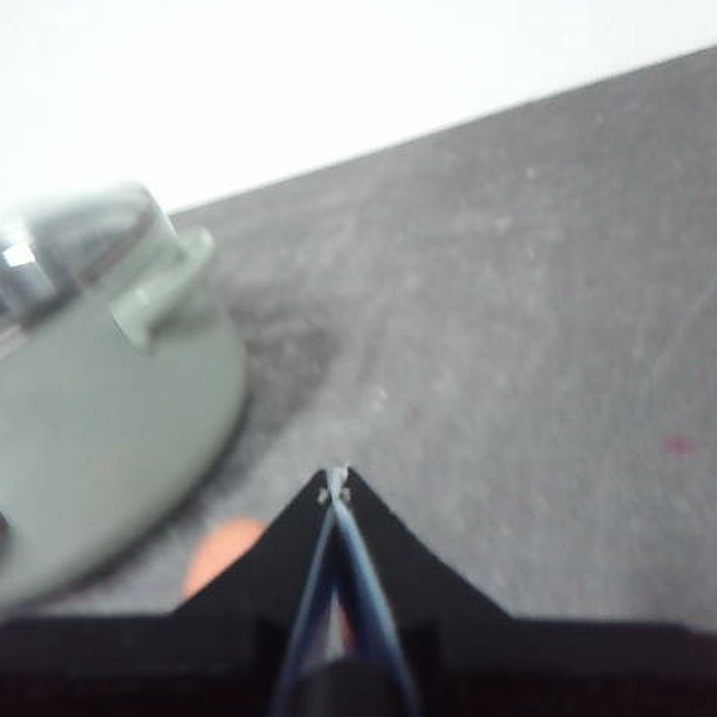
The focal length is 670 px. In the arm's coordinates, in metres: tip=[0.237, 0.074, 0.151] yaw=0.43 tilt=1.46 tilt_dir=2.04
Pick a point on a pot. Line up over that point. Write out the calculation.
Pot: at (42, 432)
Where the gripper would land: below the picture
Error right in the picture: about -0.151 m
Error up in the picture: about 0.144 m
Picture right, in the arm's axes = (cos(yaw), sin(yaw)) = (cos(0.43), sin(0.43)) = (0.909, 0.417)
Picture up, in the arm's axes = (-sin(yaw), cos(yaw)) = (-0.417, 0.909)
Move = error right * picture right + error up * picture up = -0.151 * (0.909, 0.417) + 0.144 * (-0.417, 0.909) = (-0.197, 0.068) m
Target = tip + move = (0.237, 0.074) + (-0.197, 0.068) = (0.040, 0.142) m
Distance to move = sqrt((-0.197)^2 + 0.068^2) = 0.208 m
Lined up before the move (within 0.02 m)? 0.208 >= 0.02, so no
